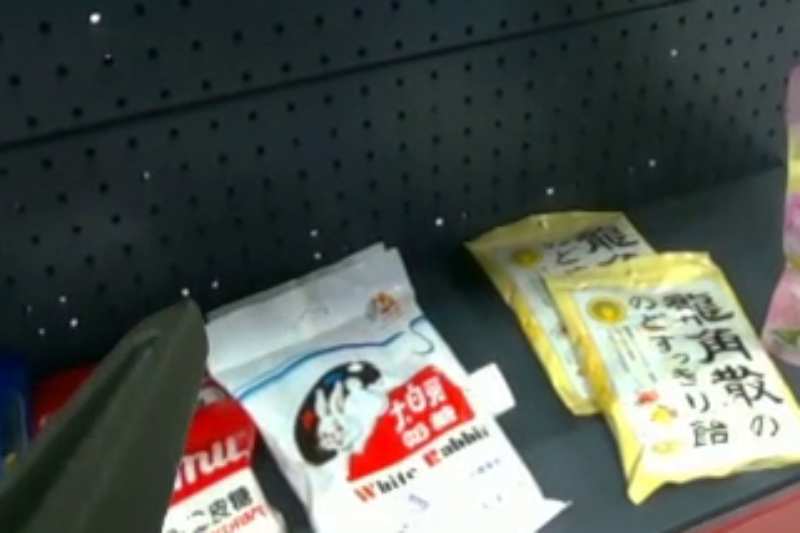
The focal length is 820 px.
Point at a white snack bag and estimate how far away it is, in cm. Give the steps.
Location: (332, 359)
Endpoints: (293, 481), (462, 371)
Apparent size = √((462 − 293)² + (481 − 371)²) = 202 px
Physical size ≈ 12.0 cm
Depth = focal length × physical size / apparent size = 820 × 12.0 / 202 = 48.7 cm
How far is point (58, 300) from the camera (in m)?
0.539
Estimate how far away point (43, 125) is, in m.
0.466
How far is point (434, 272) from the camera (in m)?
0.634
